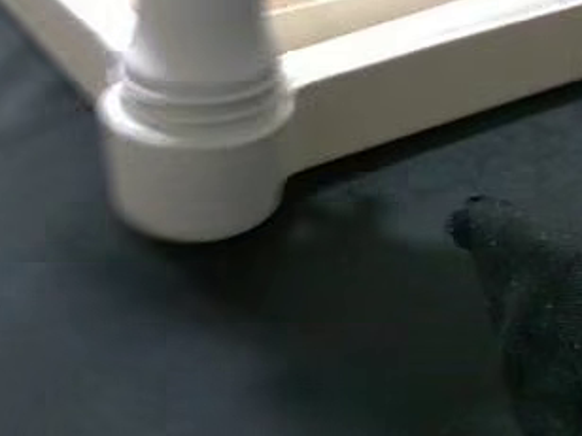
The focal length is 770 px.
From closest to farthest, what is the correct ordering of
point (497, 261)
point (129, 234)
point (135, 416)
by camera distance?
point (497, 261), point (135, 416), point (129, 234)

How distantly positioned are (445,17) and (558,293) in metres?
0.19

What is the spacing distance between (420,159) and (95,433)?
5.42 inches

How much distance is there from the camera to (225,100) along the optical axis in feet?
0.60

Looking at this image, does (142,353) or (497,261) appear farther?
(142,353)

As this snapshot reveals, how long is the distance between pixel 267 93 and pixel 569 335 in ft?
0.39

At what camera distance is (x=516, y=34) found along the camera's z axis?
10.30 inches

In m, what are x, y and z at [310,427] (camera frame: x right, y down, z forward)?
(0.003, 0.045, 0.170)

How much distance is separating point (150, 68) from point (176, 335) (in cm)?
6.4

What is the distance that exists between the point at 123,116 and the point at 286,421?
8.4 centimetres

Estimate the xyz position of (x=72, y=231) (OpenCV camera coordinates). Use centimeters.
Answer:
(-6.2, 0.4, 21.3)

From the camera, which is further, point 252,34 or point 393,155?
point 393,155

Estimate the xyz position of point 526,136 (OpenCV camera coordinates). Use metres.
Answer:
(0.076, -0.027, 0.268)

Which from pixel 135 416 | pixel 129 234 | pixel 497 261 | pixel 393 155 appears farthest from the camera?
pixel 393 155

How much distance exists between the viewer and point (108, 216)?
0.719 ft

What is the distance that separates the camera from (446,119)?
0.869 feet

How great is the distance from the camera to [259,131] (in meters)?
0.20

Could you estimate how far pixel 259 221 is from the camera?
21.6cm

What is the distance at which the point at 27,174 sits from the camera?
0.23 m

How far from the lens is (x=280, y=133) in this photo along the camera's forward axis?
202mm

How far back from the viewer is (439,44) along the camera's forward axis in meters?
0.24

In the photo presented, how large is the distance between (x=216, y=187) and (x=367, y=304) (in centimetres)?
4.8

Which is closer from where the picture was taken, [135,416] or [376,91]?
[135,416]
